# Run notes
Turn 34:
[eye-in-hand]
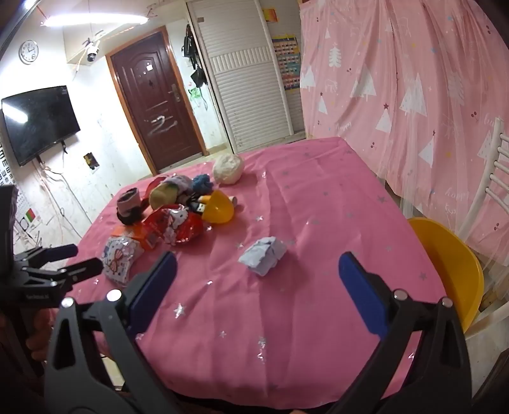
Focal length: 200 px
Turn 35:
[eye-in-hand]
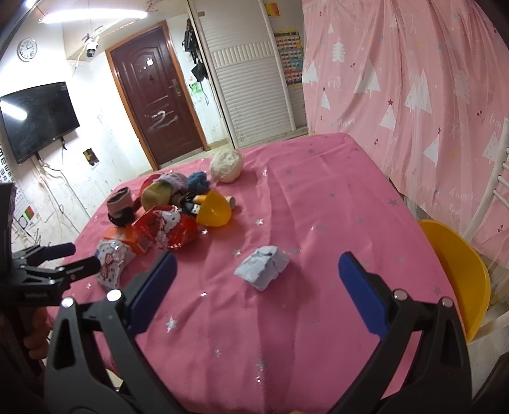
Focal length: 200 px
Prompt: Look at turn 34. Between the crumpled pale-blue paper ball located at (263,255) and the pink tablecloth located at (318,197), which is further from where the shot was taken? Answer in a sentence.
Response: Comparing the crumpled pale-blue paper ball located at (263,255) and the pink tablecloth located at (318,197), the more distant object is the pink tablecloth.

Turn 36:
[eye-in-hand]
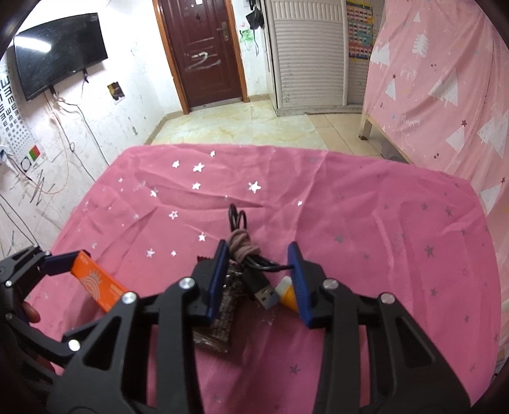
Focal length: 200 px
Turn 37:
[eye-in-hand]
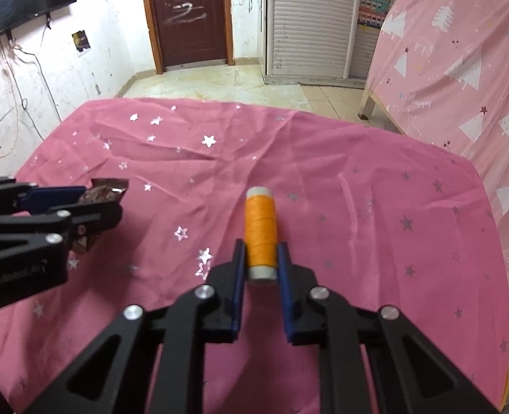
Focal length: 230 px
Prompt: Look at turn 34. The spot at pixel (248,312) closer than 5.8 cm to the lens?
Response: No.

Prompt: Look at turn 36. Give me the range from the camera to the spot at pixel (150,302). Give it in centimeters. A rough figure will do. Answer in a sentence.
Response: The range from the camera to the spot at pixel (150,302) is 7 cm.

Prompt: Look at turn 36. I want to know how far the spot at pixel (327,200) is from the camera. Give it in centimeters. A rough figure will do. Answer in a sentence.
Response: Along the camera's viewing axis, the spot at pixel (327,200) is 17 cm out.

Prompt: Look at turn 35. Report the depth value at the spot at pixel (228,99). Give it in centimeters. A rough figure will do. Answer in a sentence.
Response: In camera coordinates, the spot at pixel (228,99) has a depth of 185 cm.

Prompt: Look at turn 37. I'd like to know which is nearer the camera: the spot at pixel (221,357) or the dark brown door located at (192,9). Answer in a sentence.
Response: Of the spot at pixel (221,357) and the dark brown door located at (192,9), nearest the camera position is the spot at pixel (221,357).

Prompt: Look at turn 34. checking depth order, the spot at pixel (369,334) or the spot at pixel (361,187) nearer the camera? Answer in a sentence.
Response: Comparing the spot at pixel (369,334) and the spot at pixel (361,187), the smaller distance from the camera belongs to the spot at pixel (369,334).

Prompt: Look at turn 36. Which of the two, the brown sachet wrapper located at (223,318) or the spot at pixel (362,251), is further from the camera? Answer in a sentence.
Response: Of the brown sachet wrapper located at (223,318) and the spot at pixel (362,251), the one with the larger depth is the spot at pixel (362,251).

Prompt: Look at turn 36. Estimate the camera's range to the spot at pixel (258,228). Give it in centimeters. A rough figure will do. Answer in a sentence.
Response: The estimated depth of the spot at pixel (258,228) from the camera is 16 cm.

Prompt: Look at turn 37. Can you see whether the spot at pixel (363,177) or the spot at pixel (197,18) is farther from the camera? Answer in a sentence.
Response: Of the two, the spot at pixel (363,177) and the spot at pixel (197,18), the farther is the spot at pixel (197,18).

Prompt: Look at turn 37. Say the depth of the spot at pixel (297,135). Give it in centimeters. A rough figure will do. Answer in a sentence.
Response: The camera depth at the spot at pixel (297,135) is 20 cm.

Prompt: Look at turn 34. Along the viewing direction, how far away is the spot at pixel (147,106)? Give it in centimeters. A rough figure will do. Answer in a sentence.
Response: The depth of the spot at pixel (147,106) is 214 cm.

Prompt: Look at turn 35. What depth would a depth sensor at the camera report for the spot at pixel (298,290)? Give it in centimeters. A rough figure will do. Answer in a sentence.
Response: In camera coordinates, the spot at pixel (298,290) has a depth of 14 cm.

